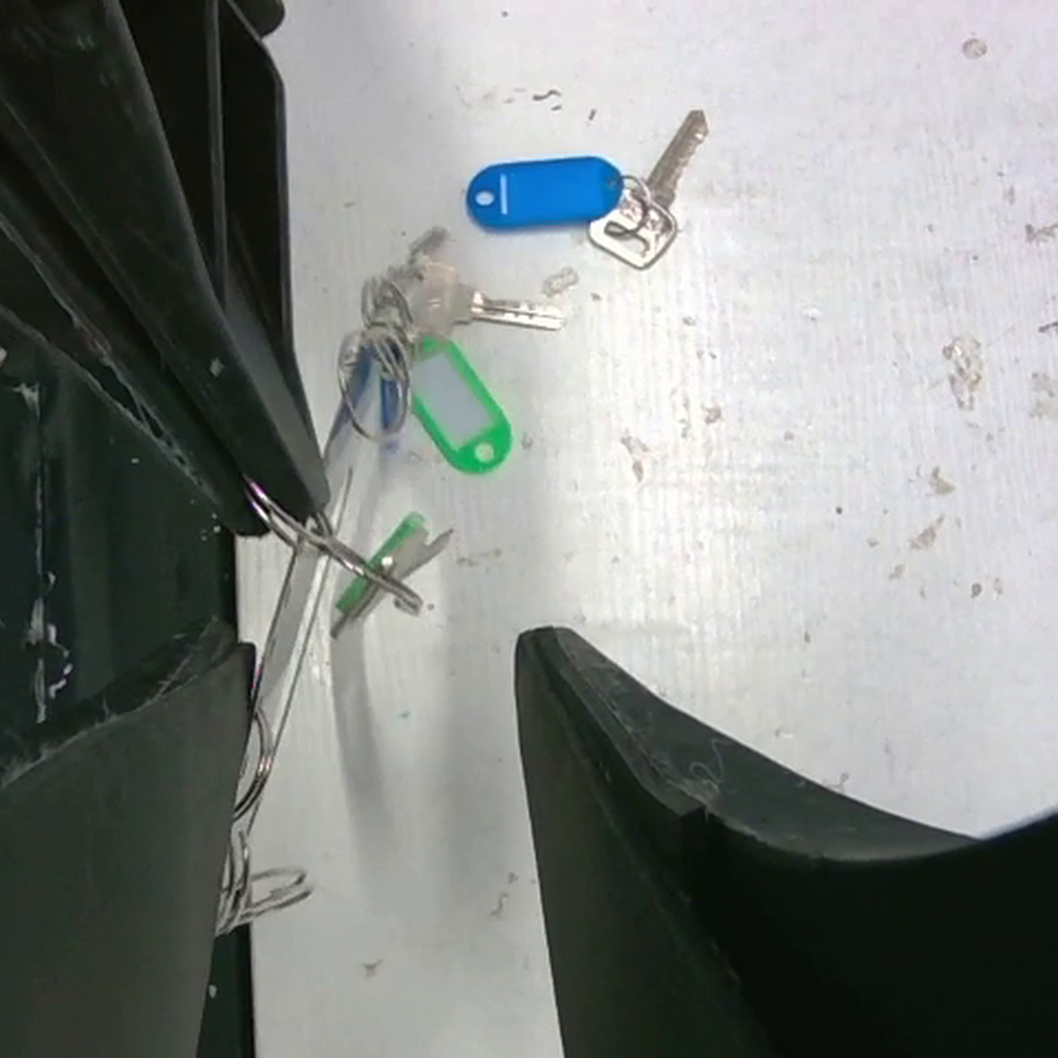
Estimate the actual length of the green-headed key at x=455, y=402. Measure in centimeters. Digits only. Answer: 4.4
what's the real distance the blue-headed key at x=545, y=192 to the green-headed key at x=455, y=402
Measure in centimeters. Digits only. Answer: 7.2
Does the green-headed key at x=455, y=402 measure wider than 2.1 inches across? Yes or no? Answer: no
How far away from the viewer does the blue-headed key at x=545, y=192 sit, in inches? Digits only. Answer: 11.8
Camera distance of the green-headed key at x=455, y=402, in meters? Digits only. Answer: 0.304
